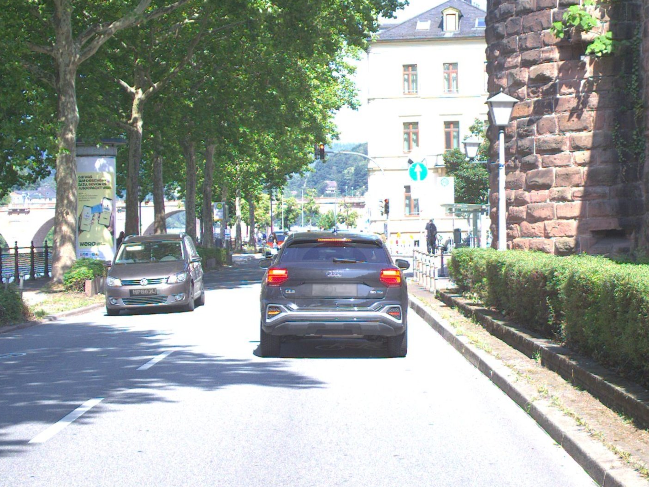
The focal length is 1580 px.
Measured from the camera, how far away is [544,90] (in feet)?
129

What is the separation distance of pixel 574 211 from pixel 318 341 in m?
20.9

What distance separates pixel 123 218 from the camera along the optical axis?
4539 centimetres

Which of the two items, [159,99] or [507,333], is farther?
[159,99]

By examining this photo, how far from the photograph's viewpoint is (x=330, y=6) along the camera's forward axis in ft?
147

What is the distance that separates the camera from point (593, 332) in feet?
46.3

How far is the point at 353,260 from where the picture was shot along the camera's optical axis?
18315 mm

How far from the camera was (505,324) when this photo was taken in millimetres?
20771

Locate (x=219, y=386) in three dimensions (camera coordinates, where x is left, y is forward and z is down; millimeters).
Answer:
(1024, 15436, 1379)

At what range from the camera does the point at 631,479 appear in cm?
884

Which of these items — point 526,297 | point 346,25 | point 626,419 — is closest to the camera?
point 626,419

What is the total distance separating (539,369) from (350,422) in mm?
3737

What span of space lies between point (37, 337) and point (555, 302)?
10.5 m

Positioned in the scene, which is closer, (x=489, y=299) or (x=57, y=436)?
(x=57, y=436)

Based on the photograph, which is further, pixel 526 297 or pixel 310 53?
pixel 310 53

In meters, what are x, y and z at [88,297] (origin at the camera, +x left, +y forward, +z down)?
(5.73, 38.44, 1.30)

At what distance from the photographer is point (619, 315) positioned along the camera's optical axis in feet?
41.6

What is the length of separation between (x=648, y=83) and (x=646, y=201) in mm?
2823

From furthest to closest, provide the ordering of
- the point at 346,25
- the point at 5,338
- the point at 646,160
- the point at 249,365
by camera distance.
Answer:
1. the point at 346,25
2. the point at 646,160
3. the point at 5,338
4. the point at 249,365

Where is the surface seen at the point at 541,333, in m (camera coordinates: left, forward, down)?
(-2.49, 18.06, 1.03)

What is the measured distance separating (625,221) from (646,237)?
2.09 ft

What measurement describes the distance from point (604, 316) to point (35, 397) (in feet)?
17.1

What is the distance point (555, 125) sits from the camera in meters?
39.2
